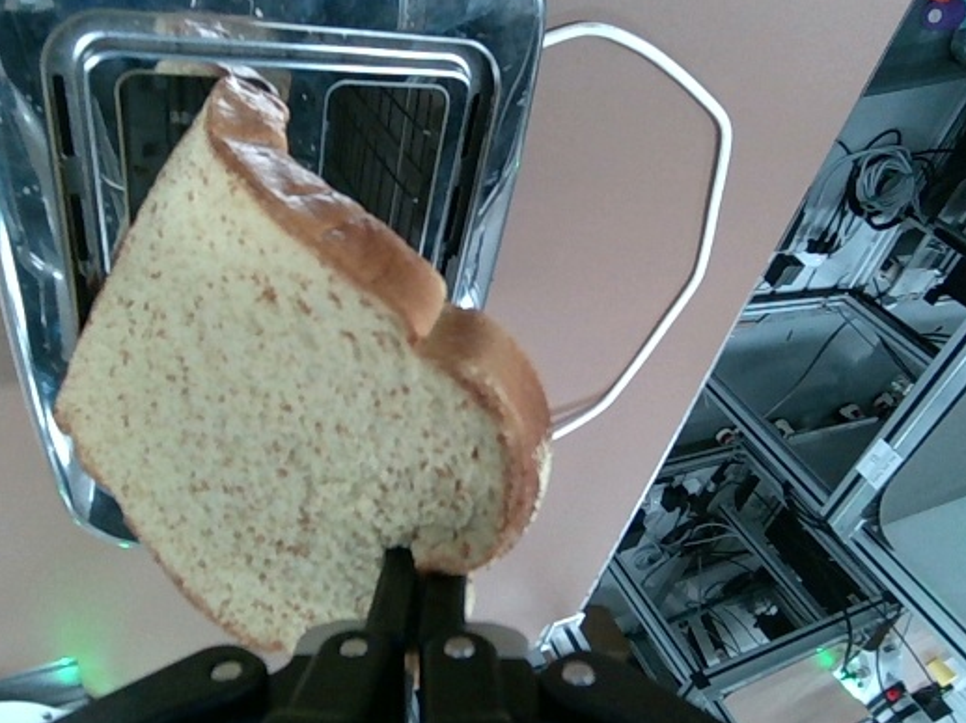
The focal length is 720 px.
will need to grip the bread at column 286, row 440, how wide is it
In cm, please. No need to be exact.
11 cm.
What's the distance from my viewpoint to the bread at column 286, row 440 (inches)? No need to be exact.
6 in.
